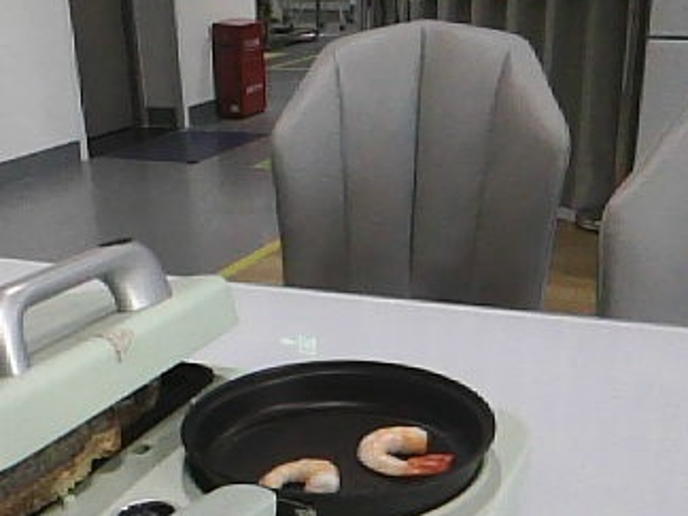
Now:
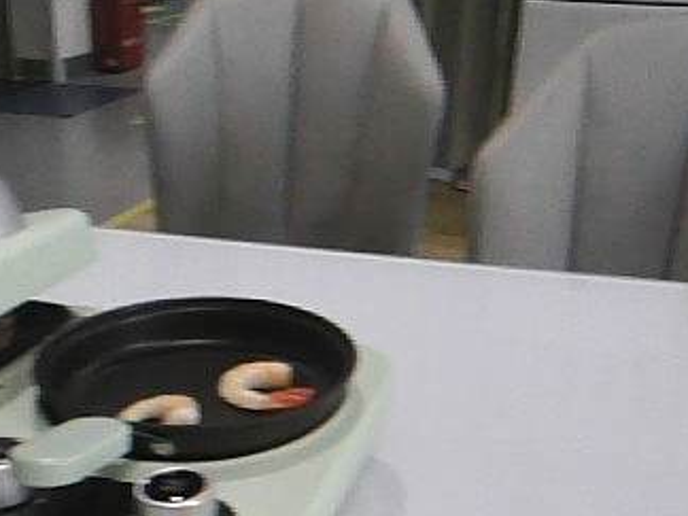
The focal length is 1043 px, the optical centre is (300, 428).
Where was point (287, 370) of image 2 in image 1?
[424, 435]
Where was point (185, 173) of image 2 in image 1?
[310, 222]
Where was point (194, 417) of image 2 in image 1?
[335, 482]
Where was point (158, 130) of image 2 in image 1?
[285, 183]
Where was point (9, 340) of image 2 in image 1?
[157, 400]
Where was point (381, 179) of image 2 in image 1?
[504, 226]
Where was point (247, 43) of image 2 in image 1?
[372, 95]
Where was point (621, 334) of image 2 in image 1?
out of view
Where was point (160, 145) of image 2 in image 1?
[286, 195]
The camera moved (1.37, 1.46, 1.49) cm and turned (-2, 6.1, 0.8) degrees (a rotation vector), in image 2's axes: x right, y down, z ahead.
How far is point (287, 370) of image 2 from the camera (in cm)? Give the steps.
Match in image 1: (424, 435)
Lens distortion: small
With the camera's turn undone = (424, 435) rotated by (2, -6.1, -0.8) degrees = (312, 398)
Parallax in y = 398 - 370 = 28 px
Pixels from centre = 398 - 428 = -30 px
Depth = (focal length * move down - pixels from centre * move ahead) / parallax = (1043 * 1.46 - (-30) * 1.49) / 28 = (1522.78 - (-44.7)) / 28 = 1567.48 / 28 = 56.0 cm
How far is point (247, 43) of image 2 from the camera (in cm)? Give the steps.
Match in image 1: (372, 95)
Lens distortion: small
With the camera's turn undone = (372, 95) rotated by (2, -6.1, -0.8) degrees = (256, 55)
Parallax in y = 55 - 43 = 12 px
Pixels from centre = 55 - 428 = -373 px
Depth = (focal length * move down - pixels from centre * move ahead) / parallax = (1043 * 1.46 - (-373) * 1.49) / 12 = (1522.78 - (-555.77)) / 12 = 2078.55 / 12 = 173.2 cm
